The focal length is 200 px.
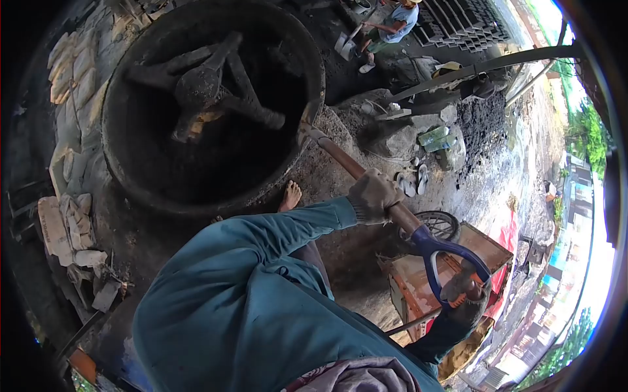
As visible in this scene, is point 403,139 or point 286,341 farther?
point 403,139

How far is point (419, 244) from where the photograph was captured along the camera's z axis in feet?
1.118

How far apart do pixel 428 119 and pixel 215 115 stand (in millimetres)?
1605

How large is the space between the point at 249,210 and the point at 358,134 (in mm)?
967

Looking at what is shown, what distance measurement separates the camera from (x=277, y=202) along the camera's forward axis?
1.279 metres

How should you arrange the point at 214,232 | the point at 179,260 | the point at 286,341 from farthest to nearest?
the point at 214,232 → the point at 179,260 → the point at 286,341

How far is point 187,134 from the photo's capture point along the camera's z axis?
101.5 cm

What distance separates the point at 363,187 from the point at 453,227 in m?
1.204

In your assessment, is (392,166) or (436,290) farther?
(392,166)

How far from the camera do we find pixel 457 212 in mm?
1919

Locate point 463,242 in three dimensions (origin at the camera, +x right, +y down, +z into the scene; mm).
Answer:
(1120, 332, 1154)

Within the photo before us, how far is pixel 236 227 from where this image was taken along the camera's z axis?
1.042 feet

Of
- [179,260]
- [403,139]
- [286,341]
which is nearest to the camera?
[286,341]

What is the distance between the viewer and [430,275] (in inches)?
12.22

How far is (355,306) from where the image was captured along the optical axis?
5.214 ft

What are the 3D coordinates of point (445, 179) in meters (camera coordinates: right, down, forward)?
(1.339, -0.186, 1.695)

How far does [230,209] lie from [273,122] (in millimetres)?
581

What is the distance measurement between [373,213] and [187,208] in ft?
3.973

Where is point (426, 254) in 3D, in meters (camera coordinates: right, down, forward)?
(0.214, 0.105, 0.320)

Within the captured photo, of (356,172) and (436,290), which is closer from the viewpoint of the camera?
(436,290)

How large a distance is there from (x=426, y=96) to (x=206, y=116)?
1942mm

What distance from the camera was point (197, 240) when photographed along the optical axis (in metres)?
0.245

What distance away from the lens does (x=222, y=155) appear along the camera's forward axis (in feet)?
5.145
